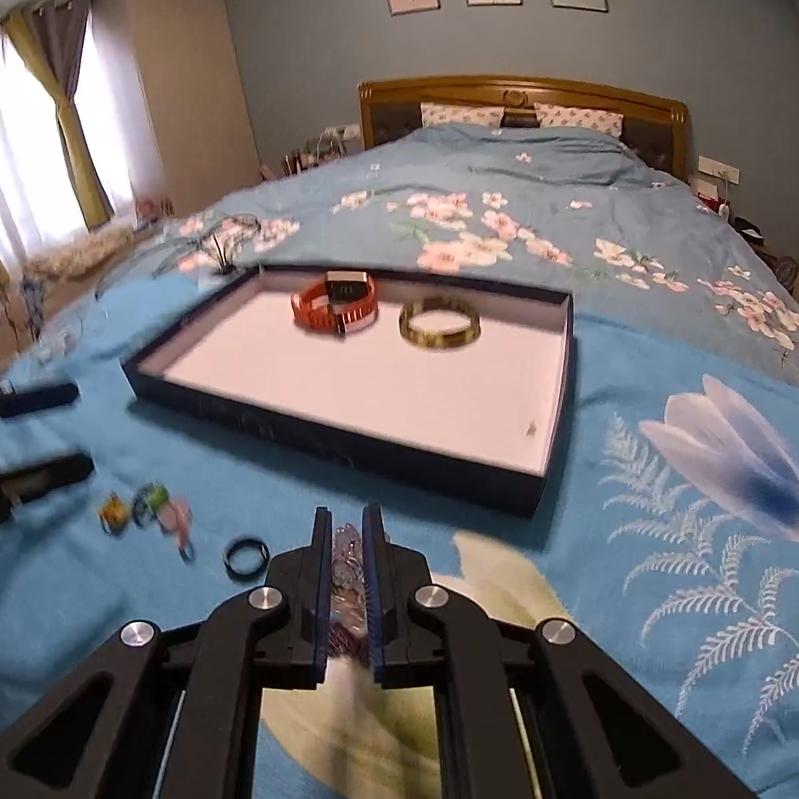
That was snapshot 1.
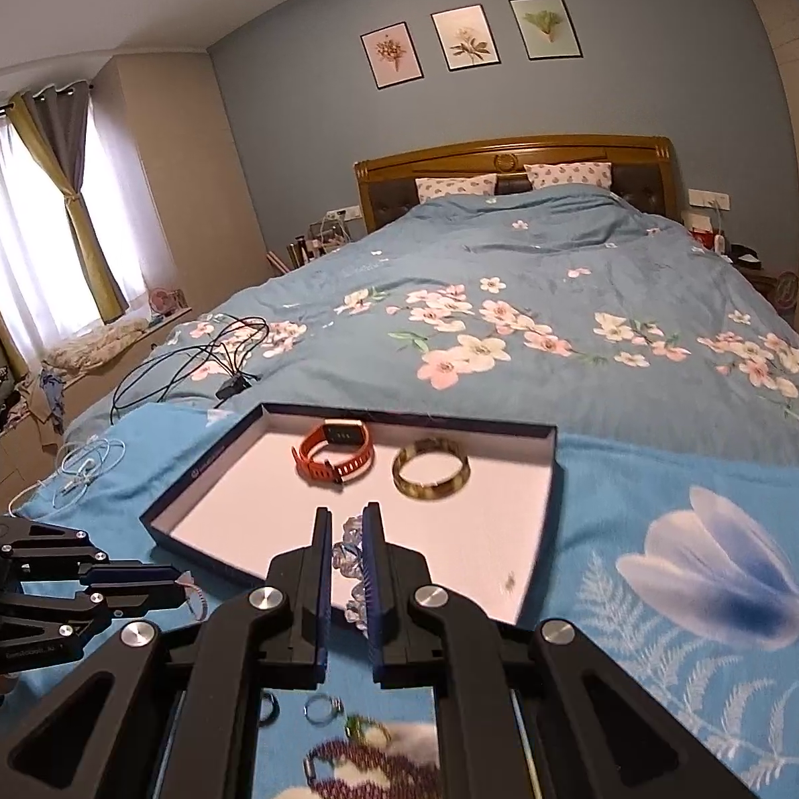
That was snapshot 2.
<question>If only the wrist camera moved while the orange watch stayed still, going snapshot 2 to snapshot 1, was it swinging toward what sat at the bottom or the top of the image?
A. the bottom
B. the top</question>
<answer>A</answer>
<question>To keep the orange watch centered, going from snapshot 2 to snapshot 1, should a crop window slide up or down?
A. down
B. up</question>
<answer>B</answer>
